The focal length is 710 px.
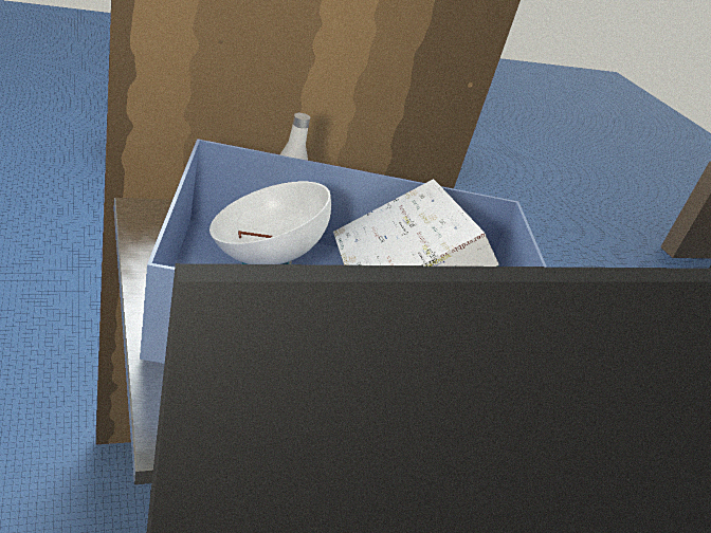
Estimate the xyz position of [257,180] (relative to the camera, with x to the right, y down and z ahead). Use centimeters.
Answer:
(-18.0, -15.8, 128.9)

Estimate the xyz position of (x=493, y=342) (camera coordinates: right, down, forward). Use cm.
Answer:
(11.1, 6.1, 58.1)

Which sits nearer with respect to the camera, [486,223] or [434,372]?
[434,372]

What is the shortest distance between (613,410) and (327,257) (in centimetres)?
72.4

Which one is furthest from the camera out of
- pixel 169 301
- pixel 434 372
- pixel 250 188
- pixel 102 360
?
pixel 102 360

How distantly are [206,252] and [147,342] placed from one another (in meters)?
0.302

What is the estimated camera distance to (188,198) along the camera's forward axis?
1236mm

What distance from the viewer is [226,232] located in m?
1.147

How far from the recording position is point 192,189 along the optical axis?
126.4cm

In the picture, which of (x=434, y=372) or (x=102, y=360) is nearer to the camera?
(x=434, y=372)

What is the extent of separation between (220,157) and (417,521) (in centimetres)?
77.3

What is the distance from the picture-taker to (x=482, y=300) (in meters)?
0.547

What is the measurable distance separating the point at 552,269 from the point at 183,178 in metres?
0.713

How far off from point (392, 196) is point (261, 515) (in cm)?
78.5

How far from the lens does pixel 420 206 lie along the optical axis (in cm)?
119.9

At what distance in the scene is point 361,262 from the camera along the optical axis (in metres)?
1.115

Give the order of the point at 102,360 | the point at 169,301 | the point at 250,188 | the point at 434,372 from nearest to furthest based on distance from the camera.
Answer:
the point at 434,372 → the point at 169,301 → the point at 250,188 → the point at 102,360

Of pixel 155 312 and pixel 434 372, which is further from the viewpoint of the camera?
pixel 155 312

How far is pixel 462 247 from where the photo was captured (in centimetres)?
101.1

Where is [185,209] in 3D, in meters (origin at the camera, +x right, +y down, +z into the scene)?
(-0.296, -0.099, 1.218)

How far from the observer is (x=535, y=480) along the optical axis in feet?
2.408

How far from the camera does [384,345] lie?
54.4 centimetres

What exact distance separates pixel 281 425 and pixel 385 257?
554 millimetres
